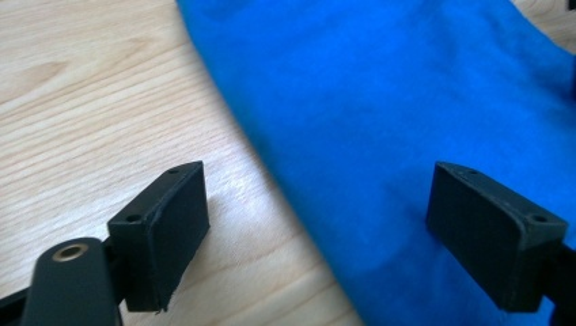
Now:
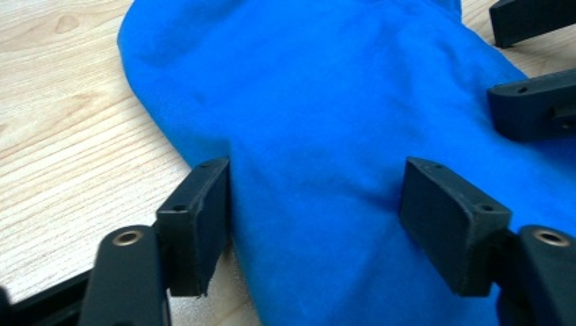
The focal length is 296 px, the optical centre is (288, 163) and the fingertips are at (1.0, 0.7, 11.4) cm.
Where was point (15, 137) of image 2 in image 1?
[79, 74]
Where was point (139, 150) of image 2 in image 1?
[197, 93]
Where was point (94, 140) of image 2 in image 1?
[154, 81]
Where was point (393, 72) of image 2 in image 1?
[434, 39]
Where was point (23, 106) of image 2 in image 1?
[82, 46]
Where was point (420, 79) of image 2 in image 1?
[465, 44]
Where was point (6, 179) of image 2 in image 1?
[75, 112]
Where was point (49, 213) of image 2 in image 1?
[114, 147]
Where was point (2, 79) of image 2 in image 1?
[57, 18]
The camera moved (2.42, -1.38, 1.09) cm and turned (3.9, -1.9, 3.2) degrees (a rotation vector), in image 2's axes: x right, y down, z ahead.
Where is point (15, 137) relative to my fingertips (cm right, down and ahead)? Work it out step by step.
Match in image 1: (79, 74)
Lens distortion: small
Corrected for the turn = (79, 74) rotated by (-3.9, 1.9, -3.2) degrees = (93, 108)
Parallax in x = 93 - 15 = 78 px
Pixels from centre = 93 - 288 = -195 px
Depth = (focal length * move right - pixels from centre * move ahead) / parallax = (296 * 2.42 - (-195) * 1.09) / 78 = (716.32 - (-212.55)) / 78 = 928.87 / 78 = 11.9 cm
Right of the camera = (x - centre x) * depth / focal length = (15 - 288) * 11.9 / 296 = -11.0 cm
Down from the camera = (y - centre y) * depth / focal length = (137 - 163) * 11.9 / 296 = -1.0 cm
Offset = (right, down, depth) - fingertips = (-11.0, -1.0, 11.9) - (1.0, 0.7, 11.4) = (-12.0, -1.7, 0.5) cm
If I closed now, would that point be between the fingertips? no
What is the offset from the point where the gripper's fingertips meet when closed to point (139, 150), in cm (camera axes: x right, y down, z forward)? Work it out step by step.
Match in image 1: (197, 93)
Lens distortion: small
Corrected for the turn = (197, 93) rotated by (-3.9, 1.9, -3.2) degrees = (206, 119)
Parallax in x = 206 - 139 = 67 px
Pixels from centre = 206 - 288 = -82 px
Depth = (focal length * move right - pixels from centre * move ahead) / parallax = (296 * 2.42 - (-82) * 1.09) / 67 = (716.32 - (-89.38)) / 67 = 805.7 / 67 = 12.0 cm
Right of the camera = (x - centre x) * depth / focal length = (139 - 288) * 12.0 / 296 = -6.0 cm
Down from the camera = (y - centre y) * depth / focal length = (150 - 163) * 12.0 / 296 = -0.5 cm
Offset = (right, down, depth) - fingertips = (-6.0, -0.5, 12.0) - (1.0, 0.7, 11.4) = (-7.0, -1.2, 0.6) cm
If I closed now, would that point be between the fingertips? no
